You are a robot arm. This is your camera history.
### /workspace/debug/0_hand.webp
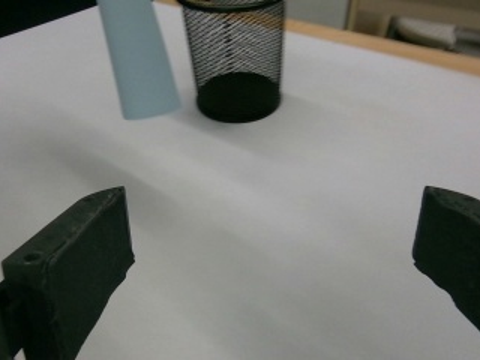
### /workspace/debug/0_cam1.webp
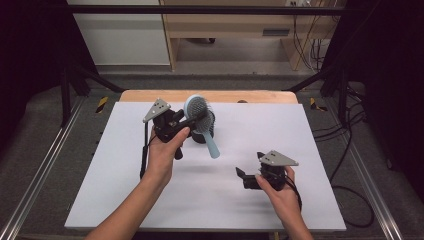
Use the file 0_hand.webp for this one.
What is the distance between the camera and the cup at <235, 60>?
~24.9 cm.
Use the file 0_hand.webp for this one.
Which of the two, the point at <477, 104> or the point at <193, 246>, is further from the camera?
The point at <477, 104>.
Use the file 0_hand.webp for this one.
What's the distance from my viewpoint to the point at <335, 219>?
~20.9 cm.
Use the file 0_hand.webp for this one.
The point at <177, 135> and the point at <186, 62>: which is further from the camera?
The point at <186, 62>.
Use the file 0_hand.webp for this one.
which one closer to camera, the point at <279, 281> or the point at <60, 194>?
The point at <279, 281>.
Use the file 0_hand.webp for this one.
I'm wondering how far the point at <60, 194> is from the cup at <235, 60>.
~16.3 cm.
